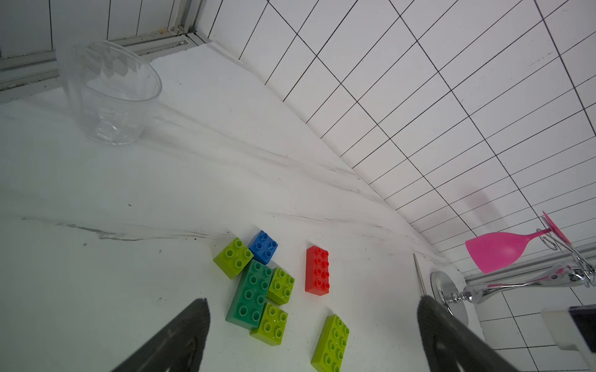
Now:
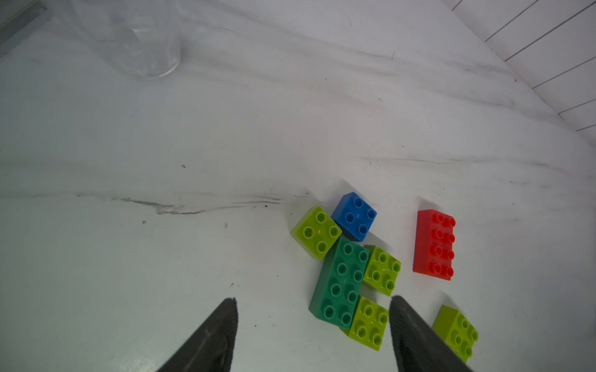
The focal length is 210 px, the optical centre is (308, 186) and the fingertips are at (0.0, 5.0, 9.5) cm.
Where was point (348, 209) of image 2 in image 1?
[258, 240]
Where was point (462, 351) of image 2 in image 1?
[340, 342]
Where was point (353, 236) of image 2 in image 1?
[261, 259]
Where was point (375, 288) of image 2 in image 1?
[277, 295]
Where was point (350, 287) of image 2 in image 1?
[259, 293]
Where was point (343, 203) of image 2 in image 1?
[254, 237]
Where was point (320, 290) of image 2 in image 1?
[236, 298]
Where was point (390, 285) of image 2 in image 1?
[288, 293]
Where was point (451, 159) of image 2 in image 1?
[326, 219]
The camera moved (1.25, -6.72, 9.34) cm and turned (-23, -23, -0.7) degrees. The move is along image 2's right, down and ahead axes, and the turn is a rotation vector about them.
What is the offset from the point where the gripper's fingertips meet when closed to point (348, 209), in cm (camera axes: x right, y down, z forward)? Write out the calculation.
Match in image 1: (258, 240)
Lens distortion: small
Without the rotation = (258, 240) rotated by (23, 23, 0.7) degrees = (345, 153)
Disparity in y = 153 - 209 = -56 px
Pixels from centre = 153 - 186 = -33 px
Depth = (focal length * move down - pixels from centre * move ahead) / disparity = (210 * (-6.72) - (-33) * 9.34) / (-56) = (-1411.2 - (-308.22)) / (-56) = -1102.98 / (-56) = 19.7 cm
Right of the camera: about 3.7 cm
Down from the camera: about 2.0 cm
From the fingertips = (right, down, depth) - fingertips = (3.7, 2.0, 19.7) - (0.0, 5.0, 9.5) = (3.7, -3.0, 10.2) cm
Would closing now pinch that exact spot? no
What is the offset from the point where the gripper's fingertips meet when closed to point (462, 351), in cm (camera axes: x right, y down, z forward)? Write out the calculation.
Match in image 1: (340, 342)
Lens distortion: small
Without the rotation = (340, 342) rotated by (23, 23, 0.7) degrees = (420, 249)
Disparity in y = 249 - 351 = -102 px
Pixels from centre = 249 - 186 = 63 px
Depth = (focal length * move down - pixels from centre * move ahead) / disparity = (210 * (-6.72) - 63 * 9.34) / (-102) = (-1411.2 - 588.42) / (-102) = -1999.62 / (-102) = 19.6 cm
Right of the camera: about 14.4 cm
Down from the camera: about 14.5 cm
From the fingertips = (right, down, depth) - fingertips = (14.4, 14.5, 19.6) - (0.0, 5.0, 9.5) = (14.4, 9.5, 10.1) cm
Would closing now pinch that exact spot? no
